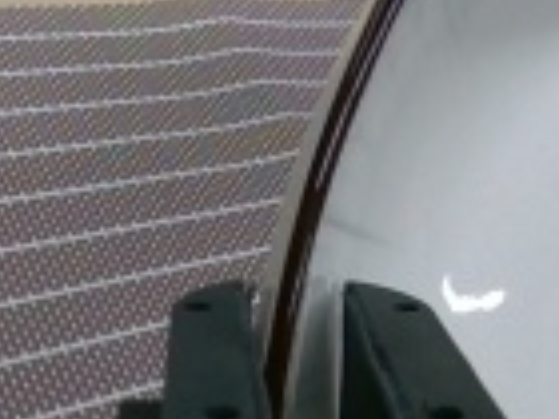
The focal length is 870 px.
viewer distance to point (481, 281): 135 millimeters.
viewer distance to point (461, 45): 112 millimeters.
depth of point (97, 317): 175 millimeters.
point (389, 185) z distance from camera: 112 millimeters.
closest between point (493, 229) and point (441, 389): Point (441, 389).
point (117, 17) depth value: 243 millimeters.
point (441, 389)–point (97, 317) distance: 110 millimeters.
